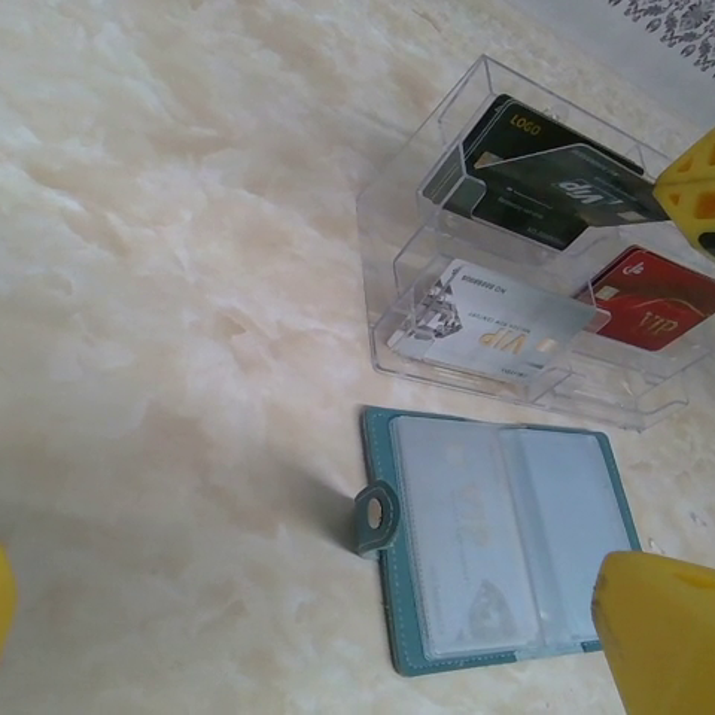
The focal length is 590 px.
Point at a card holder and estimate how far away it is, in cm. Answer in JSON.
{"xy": [504, 544], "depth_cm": 24.7}
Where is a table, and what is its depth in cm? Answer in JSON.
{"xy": [57, 298], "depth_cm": 21.1}
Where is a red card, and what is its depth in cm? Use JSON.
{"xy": [660, 298], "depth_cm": 30.6}
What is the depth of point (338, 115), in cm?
34.3
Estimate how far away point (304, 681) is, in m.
0.194
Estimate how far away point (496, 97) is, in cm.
22.9
